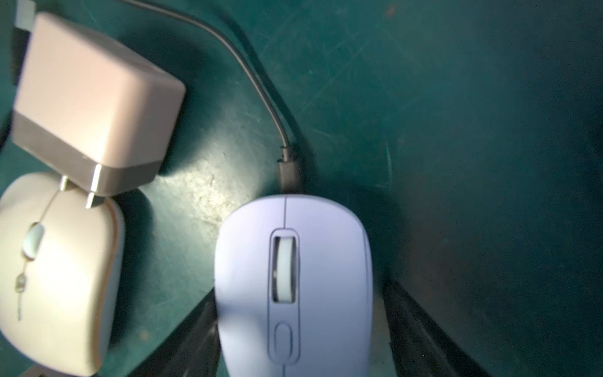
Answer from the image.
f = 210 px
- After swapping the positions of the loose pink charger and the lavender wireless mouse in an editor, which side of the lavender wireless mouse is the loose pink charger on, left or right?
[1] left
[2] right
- 2
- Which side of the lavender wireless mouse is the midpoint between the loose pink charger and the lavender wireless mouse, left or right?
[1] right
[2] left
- 2
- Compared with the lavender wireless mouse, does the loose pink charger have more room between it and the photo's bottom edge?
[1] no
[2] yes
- 2
